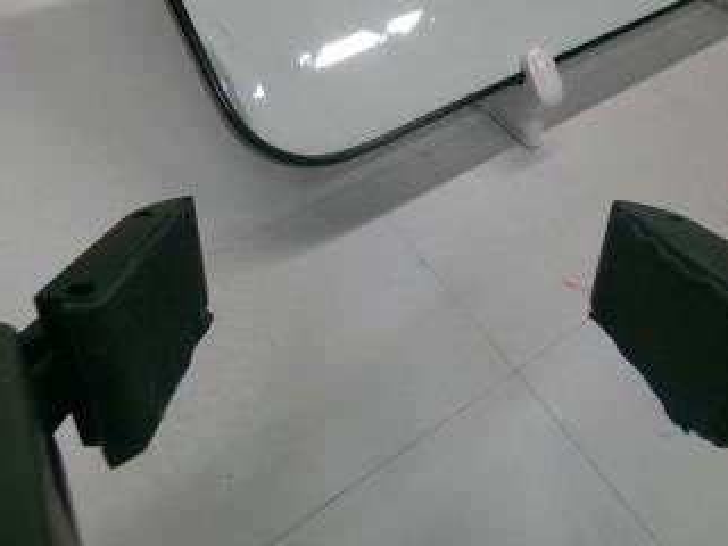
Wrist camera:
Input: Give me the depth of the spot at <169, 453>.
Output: 14.1 cm
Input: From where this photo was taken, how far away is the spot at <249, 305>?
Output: 16.7 cm
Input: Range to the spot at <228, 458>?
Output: 14.1 cm
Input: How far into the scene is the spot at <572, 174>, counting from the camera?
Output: 20.3 cm
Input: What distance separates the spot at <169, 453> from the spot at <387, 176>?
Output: 12.6 cm
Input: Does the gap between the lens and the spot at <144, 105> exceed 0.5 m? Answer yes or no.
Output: No
